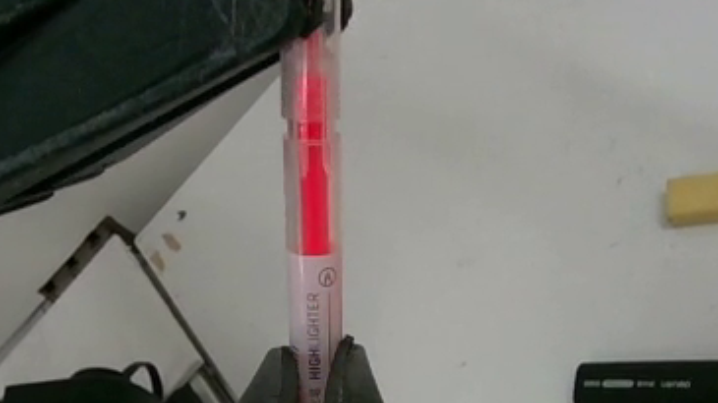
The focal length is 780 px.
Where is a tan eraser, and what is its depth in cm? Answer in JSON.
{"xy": [697, 199], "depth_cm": 36.9}
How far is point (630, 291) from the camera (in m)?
0.380
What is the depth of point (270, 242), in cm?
55.2
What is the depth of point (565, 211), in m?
0.423
